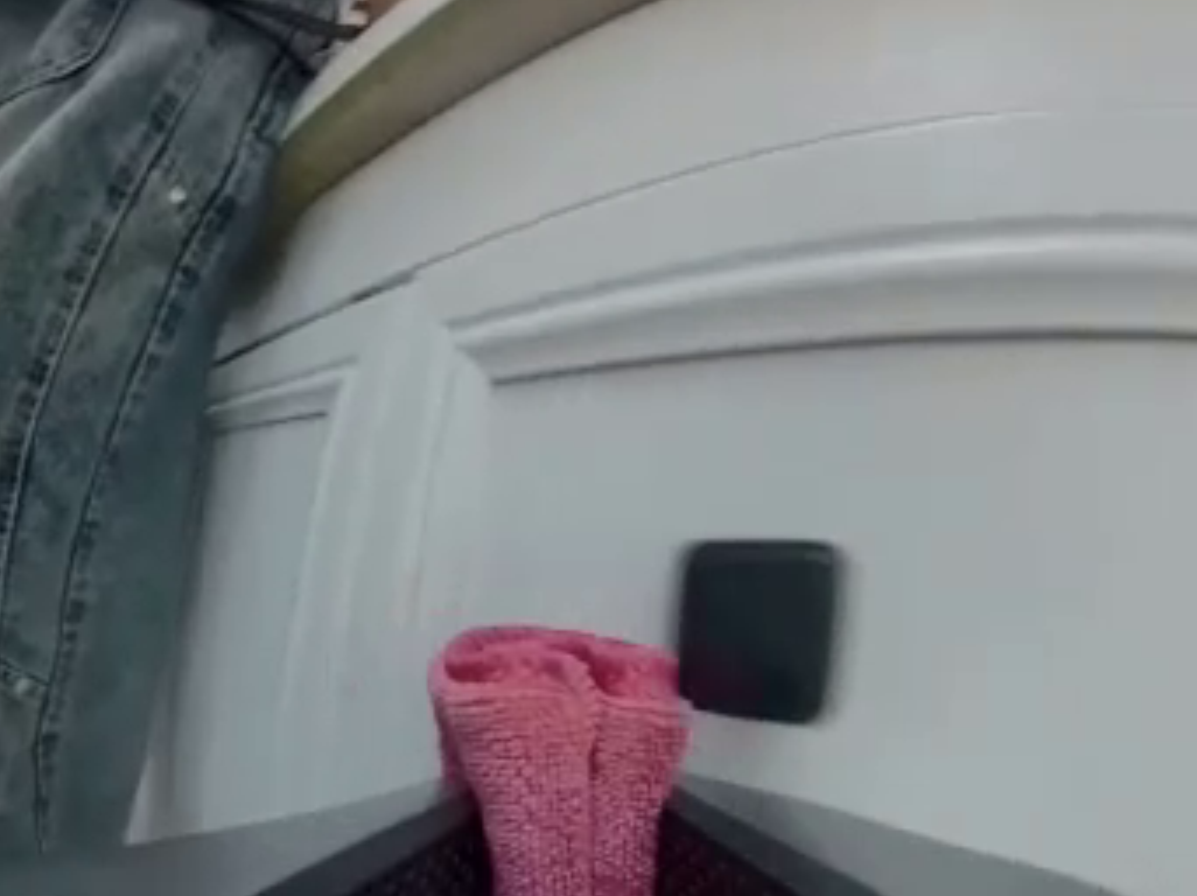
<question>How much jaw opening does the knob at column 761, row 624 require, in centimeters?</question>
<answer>The knob at column 761, row 624: about 2.8 cm.</answer>
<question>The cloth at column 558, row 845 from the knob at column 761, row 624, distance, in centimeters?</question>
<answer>They're about 5.0 cm apart.</answer>
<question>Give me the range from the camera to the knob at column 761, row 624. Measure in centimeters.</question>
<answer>Somewhere near 8.4 cm.</answer>
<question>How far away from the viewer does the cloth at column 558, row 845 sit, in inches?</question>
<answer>The camera is 3.1 in from the cloth at column 558, row 845.</answer>
